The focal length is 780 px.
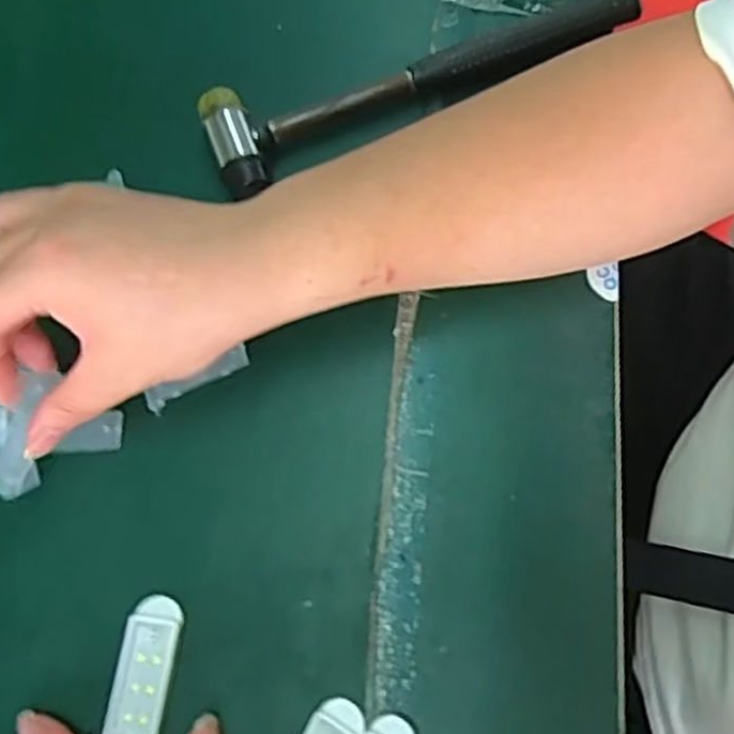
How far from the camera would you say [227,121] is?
375mm

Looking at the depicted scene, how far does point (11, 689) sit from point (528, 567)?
0.704ft

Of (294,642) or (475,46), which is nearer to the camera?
(294,642)

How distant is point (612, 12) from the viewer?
15.10 inches

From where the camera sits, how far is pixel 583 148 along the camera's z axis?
0.303m

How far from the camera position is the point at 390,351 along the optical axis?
366 millimetres

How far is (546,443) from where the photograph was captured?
1.163ft

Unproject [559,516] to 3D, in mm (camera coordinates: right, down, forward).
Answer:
(82, 61, 346)

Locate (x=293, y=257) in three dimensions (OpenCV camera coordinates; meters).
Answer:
(-0.028, -0.044, 0.302)

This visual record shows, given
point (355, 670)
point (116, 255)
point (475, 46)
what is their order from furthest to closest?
point (475, 46) → point (355, 670) → point (116, 255)

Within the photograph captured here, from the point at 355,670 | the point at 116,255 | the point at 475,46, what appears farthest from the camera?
the point at 475,46

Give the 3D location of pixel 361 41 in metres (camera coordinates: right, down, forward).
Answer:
(-0.004, -0.182, 0.414)

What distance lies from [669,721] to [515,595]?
14.5 cm

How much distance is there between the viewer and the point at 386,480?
0.354m

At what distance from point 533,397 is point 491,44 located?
0.597 feet

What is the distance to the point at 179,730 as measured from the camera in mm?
340

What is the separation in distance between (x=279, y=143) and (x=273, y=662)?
23.3cm

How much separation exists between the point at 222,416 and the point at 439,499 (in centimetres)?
10.3

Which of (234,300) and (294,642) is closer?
(234,300)

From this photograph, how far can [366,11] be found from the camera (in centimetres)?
41.6

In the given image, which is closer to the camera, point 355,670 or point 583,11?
point 355,670

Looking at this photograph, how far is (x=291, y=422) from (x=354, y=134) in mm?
152

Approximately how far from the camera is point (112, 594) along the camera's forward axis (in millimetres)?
355
